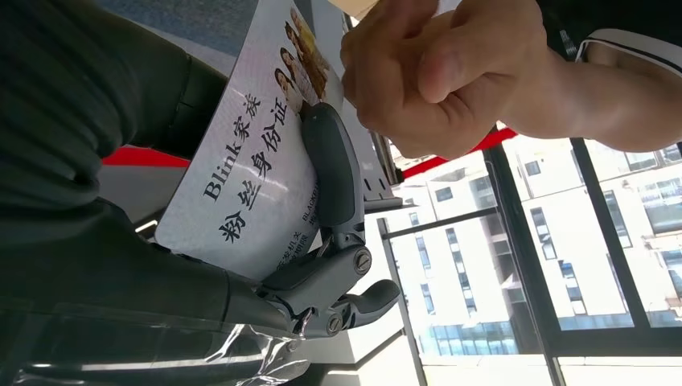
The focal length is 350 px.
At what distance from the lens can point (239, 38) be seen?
69.27 inches

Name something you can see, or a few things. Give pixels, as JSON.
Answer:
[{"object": "ID card", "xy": [250, 185]}]
